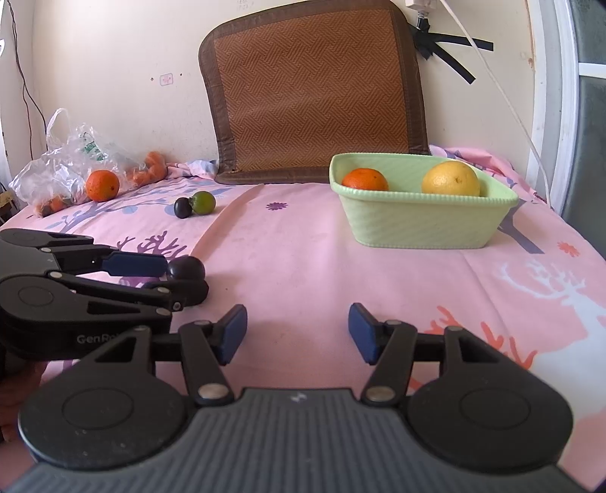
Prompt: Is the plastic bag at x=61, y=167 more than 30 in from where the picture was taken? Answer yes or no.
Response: no

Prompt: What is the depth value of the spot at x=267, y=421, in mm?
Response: 46 mm

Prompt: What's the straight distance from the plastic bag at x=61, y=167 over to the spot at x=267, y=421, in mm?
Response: 677 mm

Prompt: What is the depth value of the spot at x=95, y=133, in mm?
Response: 469 mm

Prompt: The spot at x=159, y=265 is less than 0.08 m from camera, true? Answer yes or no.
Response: no

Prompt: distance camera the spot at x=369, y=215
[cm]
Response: 20.9 cm

